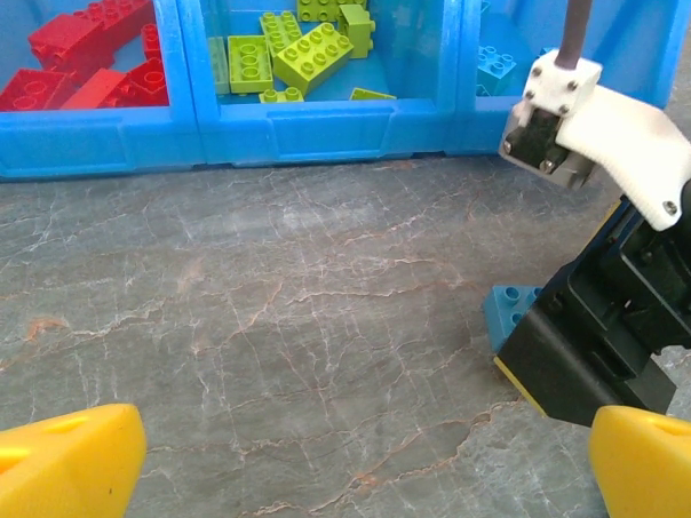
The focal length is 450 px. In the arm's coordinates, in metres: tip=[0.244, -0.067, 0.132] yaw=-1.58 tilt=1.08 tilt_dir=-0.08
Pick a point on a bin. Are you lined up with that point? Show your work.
Bin: pixel (322, 130)
Spot straight below the gripper: (334, 506)
Offset right in the image ≈ -0.016 m
Offset up in the image ≈ 0.194 m
Image right, in the arm's axes = (cos(yaw), sin(yaw)) = (cos(-1.58), sin(-1.58)) = (-0.009, -1.000)
Image up, in the arm's axes = (-sin(yaw), cos(yaw)) = (1.000, -0.009)
Move = offset right × image right + offset up × image up = -0.016 × (-0.009, -1.000) + 0.194 × (1.000, -0.009) = (0.194, 0.014) m
Goal = tip + move = (0.244, -0.067) + (0.194, 0.014) = (0.438, -0.053) m
Length of the move = √(0.194² + 0.014²) = 0.195 m
Lined up (within 0.02 m)? 0.195 ≥ 0.02, so no
